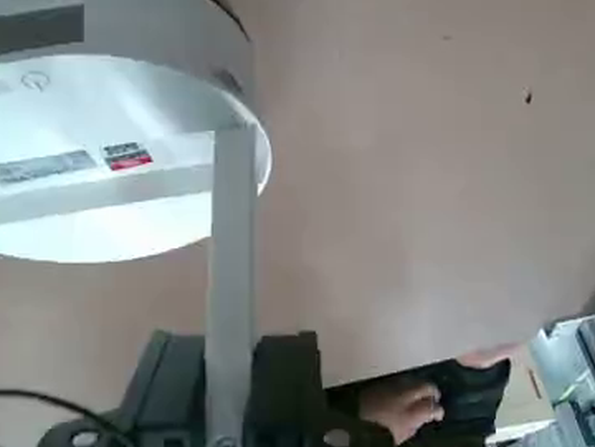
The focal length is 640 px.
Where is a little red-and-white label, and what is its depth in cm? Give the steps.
Position in the image: (129, 156)
Edge pixels: (104, 159), (147, 153)
Apparent size = sqrt((147 - 104)^2 + (159 - 153)^2) = 43 px
Actual size: about 1.4 cm
Depth = focal length * actual size / apparent size = 640 * 1.4 / 43 = 20.8 cm
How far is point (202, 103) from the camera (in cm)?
18.4
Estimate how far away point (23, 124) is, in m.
0.177
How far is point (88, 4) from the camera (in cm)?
16.9
